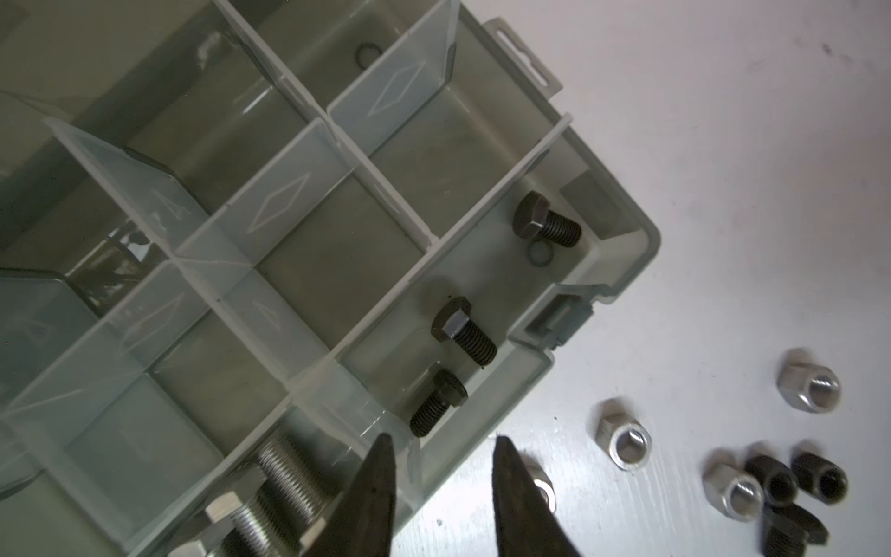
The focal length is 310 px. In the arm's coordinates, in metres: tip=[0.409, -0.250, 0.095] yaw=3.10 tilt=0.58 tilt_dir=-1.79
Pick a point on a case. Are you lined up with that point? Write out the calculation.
Case: pixel (626, 269)
Going straight down, the gripper lands at: (429, 394)
Error right in the image ≈ 0.082 m
Error up in the image ≈ 0.056 m
Image right, in the arm's axes = (cos(yaw), sin(yaw)) = (cos(3.10), sin(3.10)) = (-0.999, 0.042)
Image up, in the arm's axes = (-sin(yaw), cos(yaw)) = (-0.042, -0.999)
Move = error right × image right + error up × image up = 0.082 × (-0.999, 0.042) + 0.056 × (-0.042, -0.999) = (-0.084, -0.052) m
New position = tip + move = (0.409, -0.250) + (-0.084, -0.052) = (0.325, -0.302) m
Length of the move = √((-0.084)² + (-0.052)²) = 0.099 m
Lined up (within 0.02 m)? 0.099 ≥ 0.02, so no
